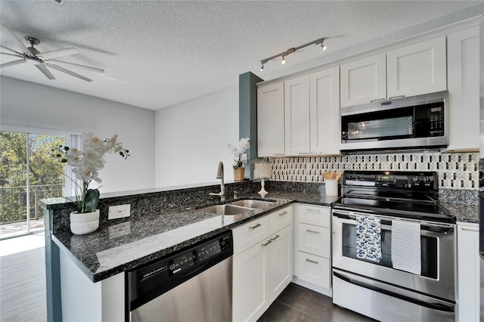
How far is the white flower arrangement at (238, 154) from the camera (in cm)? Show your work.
Edges: (242, 137), (242, 167)
True size ≈ 35.9 cm
Size in the image = 167 − 137 = 30 px
Focal length ≈ 200 px
Distance from the camera = focal length × true size / size in the image = 200 × 35.9 / 30 = 239.3 cm
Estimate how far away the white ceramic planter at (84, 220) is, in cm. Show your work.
Edges: (69, 222), (99, 222)
True size ≈ 15.7 cm
Size in the image = 99 − 69 = 30 px
Distance from the camera = focal length × true size / size in the image = 200 × 15.7 / 30 = 104.7 cm
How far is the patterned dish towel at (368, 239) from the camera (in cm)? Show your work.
Edges: (368, 215), (369, 261)
True size ≈ 37.2 cm
Size in the image = √((369 − 368)² + (261 − 215)²) = 46 px
Distance from the camera = focal length × true size / size in the image = 200 × 37.2 / 46 = 161.7 cm
